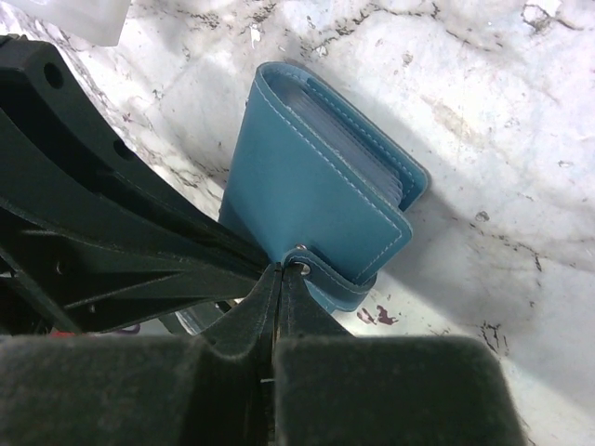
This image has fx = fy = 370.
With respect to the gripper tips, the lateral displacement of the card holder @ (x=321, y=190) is 13 mm right.
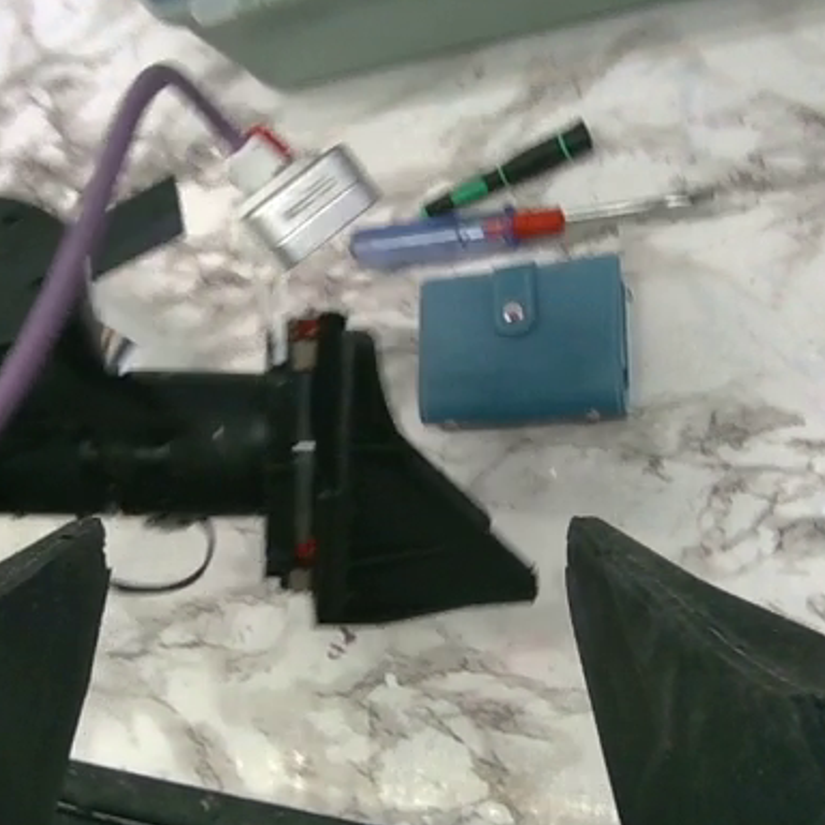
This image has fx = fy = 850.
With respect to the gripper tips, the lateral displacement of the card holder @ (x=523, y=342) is 85 mm right.
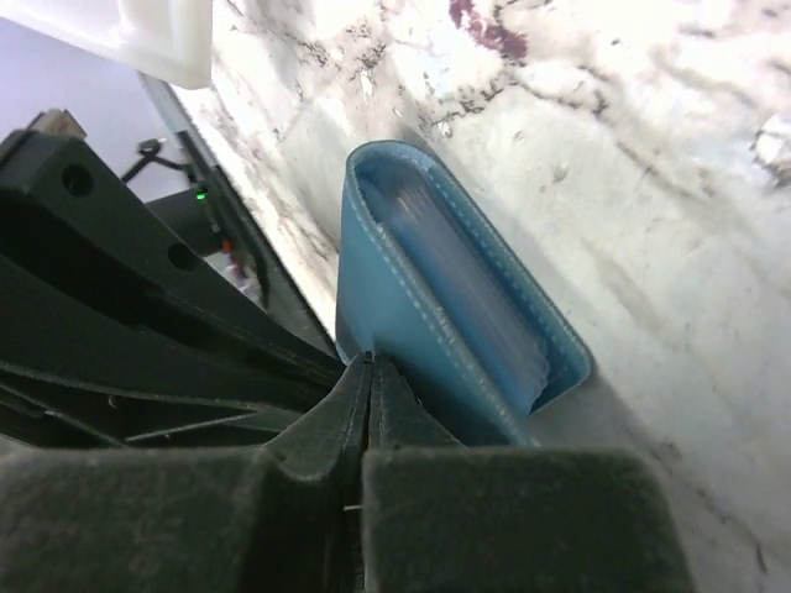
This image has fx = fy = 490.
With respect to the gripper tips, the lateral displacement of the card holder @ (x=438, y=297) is 14 mm right.
